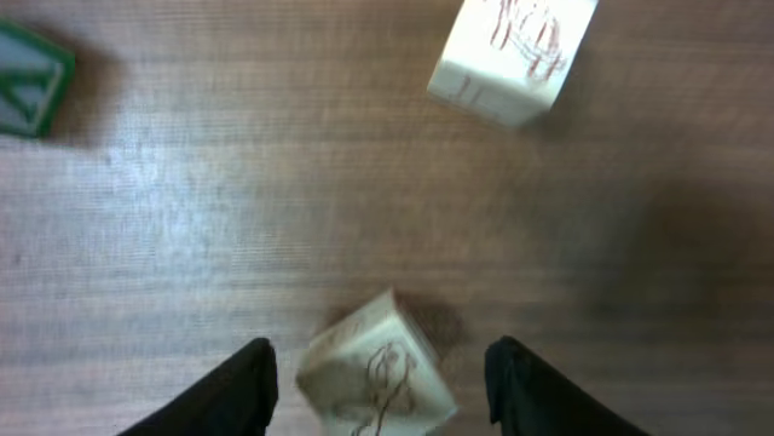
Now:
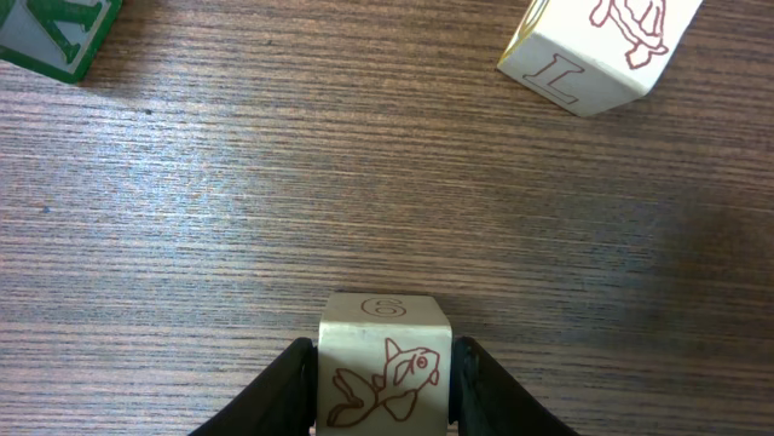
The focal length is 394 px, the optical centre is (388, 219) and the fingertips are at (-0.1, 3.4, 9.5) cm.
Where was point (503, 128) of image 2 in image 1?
[439, 145]
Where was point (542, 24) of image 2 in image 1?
[448, 52]
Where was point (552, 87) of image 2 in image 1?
[475, 104]
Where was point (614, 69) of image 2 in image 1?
[517, 86]
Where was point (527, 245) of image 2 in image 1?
[474, 252]
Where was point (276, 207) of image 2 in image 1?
[233, 238]
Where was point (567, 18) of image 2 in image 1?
[471, 44]
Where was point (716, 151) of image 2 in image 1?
[640, 149]
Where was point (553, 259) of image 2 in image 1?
[500, 263]
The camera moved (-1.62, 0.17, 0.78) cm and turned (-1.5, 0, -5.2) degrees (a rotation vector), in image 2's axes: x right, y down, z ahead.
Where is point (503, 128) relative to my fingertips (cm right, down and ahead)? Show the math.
Same point in image 1: (439, 145)
Lens distortion: small
Corrected for the turn = (439, 145) rotated by (1.5, 0, 5.2) degrees = (446, 139)
Disparity in x = 446 - 503 = -57 px
Pixels from centre = 446 - 388 = 58 px
Depth = (focal length × move right - pixels from centre × move ahead) / disparity = (394 × (-1.62) - 58 × 0.78) / (-57) = (-638.28 - 45.24) / (-57) = -683.52 / (-57) = 12.0 cm
Right of the camera = (x - centre x) × depth / focal length = (503 - 388) × 12.0 / 394 = 3.5 cm
Down from the camera = (y - centre y) × depth / focal length = (128 - 219) × 12.0 / 394 = -2.8 cm
Offset = (right, down, depth) - fingertips = (3.5, -2.8, 12.0) - (-0.1, 3.4, 9.5) = (3.6, -6.2, 2.5) cm
Would the fingertips close on that exact spot? no
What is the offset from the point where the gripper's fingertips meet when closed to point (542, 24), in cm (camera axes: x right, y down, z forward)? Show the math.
Same point in image 1: (448, 52)
Lens distortion: small
Corrected for the turn = (448, 52) rotated by (1.5, 0, 5.2) degrees = (464, 46)
Disparity in x = 464 - 542 = -78 px
Pixels from centre = 464 - 388 = 76 px
Depth = (focal length × move right - pixels from centre × move ahead) / disparity = (394 × (-1.62) - 76 × 0.78) / (-78) = (-638.28 - 59.28) / (-78) = -697.56 / (-78) = 8.9 cm
Right of the camera = (x - centre x) × depth / focal length = (542 - 388) × 8.9 / 394 = 3.5 cm
Down from the camera = (y - centre y) × depth / focal length = (24 - 219) × 8.9 / 394 = -4.4 cm
Offset = (right, down, depth) - fingertips = (3.5, -4.4, 8.9) - (-0.1, 3.4, 9.5) = (3.6, -7.8, -0.6) cm
Would the fingertips close on that exact spot? no
